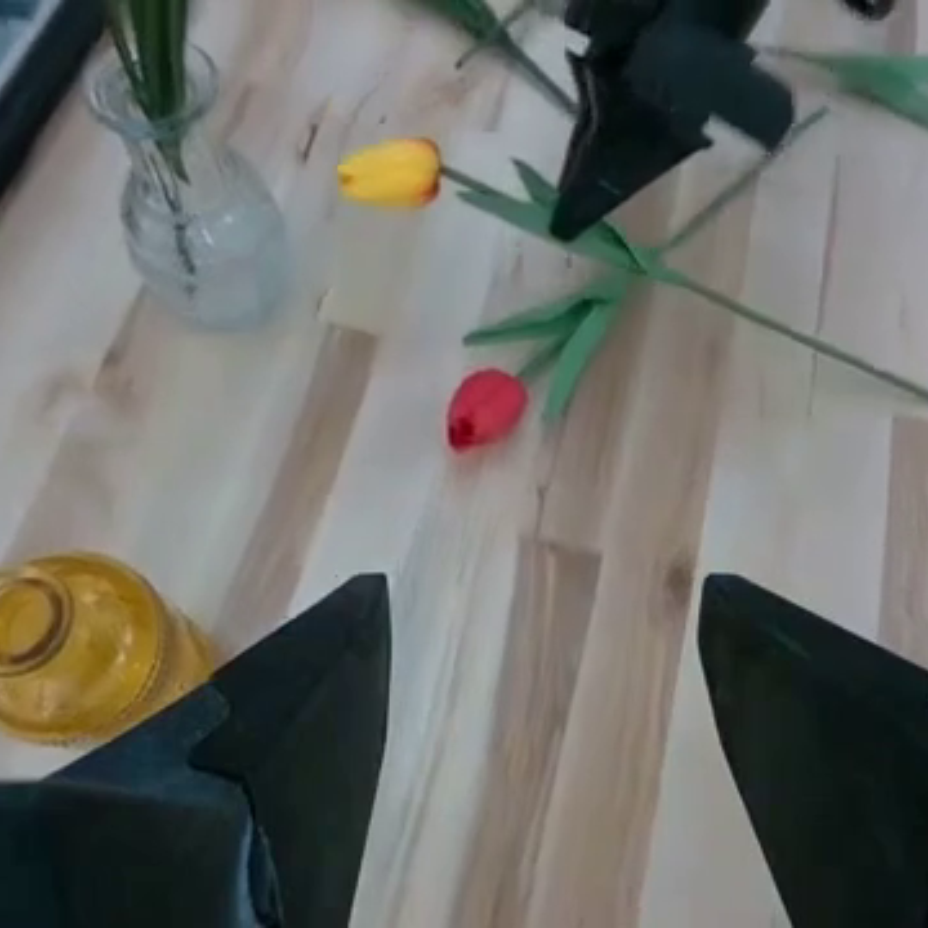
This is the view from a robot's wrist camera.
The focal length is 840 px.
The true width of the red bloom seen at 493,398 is 1.2 inches.
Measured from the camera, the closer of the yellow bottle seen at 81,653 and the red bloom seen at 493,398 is the yellow bottle.
